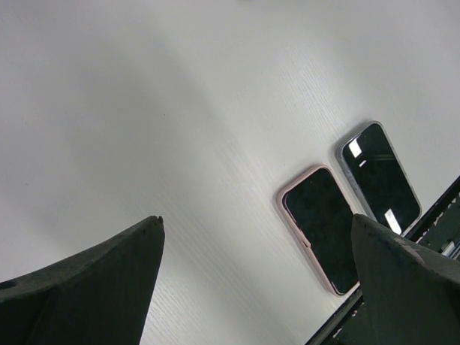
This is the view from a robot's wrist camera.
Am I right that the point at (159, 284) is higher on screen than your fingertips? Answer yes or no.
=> no
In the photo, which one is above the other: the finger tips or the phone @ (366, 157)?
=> the phone @ (366, 157)
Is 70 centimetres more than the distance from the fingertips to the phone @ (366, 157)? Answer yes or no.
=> yes
